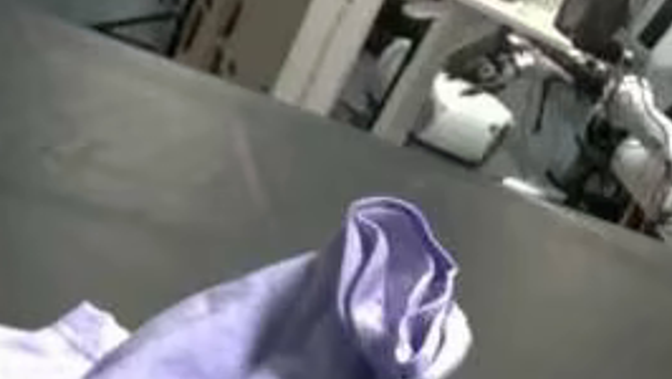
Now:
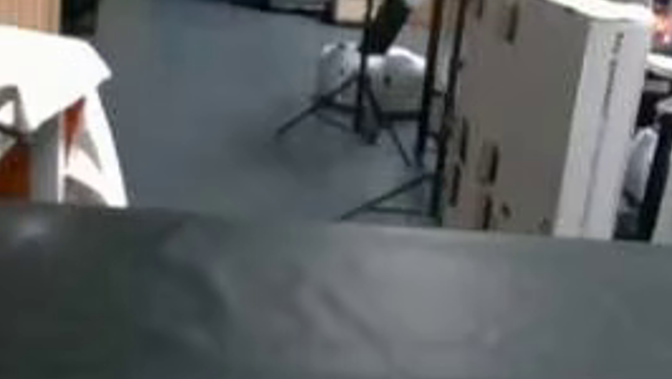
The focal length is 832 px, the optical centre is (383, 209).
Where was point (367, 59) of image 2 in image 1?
out of view
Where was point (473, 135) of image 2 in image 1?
out of view
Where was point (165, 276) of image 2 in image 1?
out of view
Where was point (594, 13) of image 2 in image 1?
out of view
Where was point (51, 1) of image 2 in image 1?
out of view
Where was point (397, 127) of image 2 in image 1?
out of view
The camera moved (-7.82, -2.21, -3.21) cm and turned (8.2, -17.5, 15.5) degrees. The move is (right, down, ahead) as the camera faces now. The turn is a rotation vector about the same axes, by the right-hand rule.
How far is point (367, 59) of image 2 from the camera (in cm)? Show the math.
Same point in image 1: out of view, so can't triangulate
Estimated depth ~ 358.8 cm
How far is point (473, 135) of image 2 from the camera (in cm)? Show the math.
Same point in image 1: out of view, so can't triangulate
Estimated depth ~ 190.8 cm
